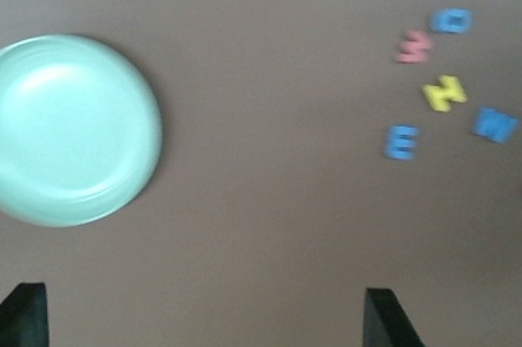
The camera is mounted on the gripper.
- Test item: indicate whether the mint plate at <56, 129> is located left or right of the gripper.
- Left
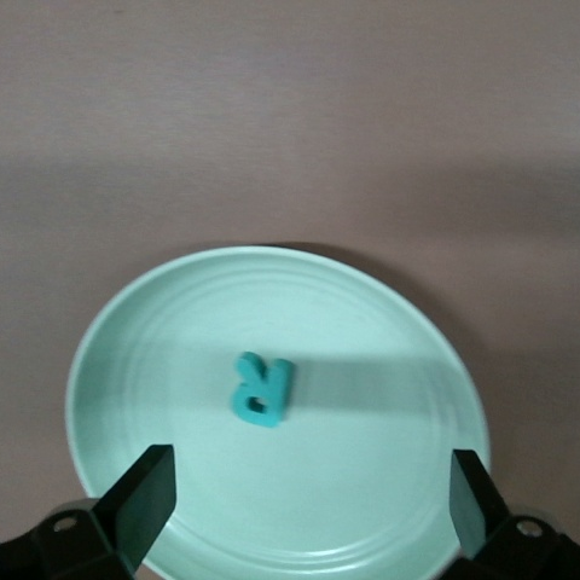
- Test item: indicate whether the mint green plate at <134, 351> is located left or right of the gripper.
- Left
